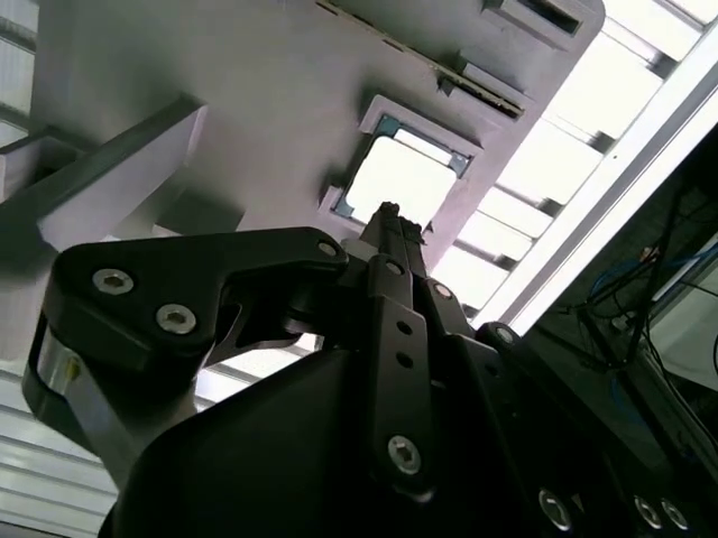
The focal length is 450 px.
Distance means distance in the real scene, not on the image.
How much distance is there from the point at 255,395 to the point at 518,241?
0.213m

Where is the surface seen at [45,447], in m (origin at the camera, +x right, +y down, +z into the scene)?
(-0.257, 0.149, 0.362)

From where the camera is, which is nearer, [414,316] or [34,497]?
[414,316]

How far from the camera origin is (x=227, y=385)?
12.44 inches

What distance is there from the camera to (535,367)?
0.356 feet

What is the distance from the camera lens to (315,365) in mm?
82

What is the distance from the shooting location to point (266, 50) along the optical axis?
19.5cm

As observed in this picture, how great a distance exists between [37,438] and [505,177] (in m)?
0.404

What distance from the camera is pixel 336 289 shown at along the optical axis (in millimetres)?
109

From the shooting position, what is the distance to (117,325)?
2.65 inches

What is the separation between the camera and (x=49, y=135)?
0.209m

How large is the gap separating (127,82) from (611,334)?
1391mm

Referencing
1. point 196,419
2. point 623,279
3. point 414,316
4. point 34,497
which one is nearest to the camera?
point 196,419

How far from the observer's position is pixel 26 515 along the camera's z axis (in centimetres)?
41.7

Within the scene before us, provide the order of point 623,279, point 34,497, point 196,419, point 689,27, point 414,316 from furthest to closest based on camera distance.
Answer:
point 623,279 > point 34,497 > point 689,27 > point 414,316 > point 196,419

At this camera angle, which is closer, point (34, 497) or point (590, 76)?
point (590, 76)

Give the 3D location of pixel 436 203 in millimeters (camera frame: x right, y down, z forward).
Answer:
(38, -31, 215)

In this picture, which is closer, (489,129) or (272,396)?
(272,396)

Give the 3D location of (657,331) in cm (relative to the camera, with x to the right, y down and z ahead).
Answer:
(79.9, 17.1, 117.0)

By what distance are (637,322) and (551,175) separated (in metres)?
0.940

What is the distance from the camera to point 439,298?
0.121 metres

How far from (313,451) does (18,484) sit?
0.469 m

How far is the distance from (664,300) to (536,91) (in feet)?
3.838
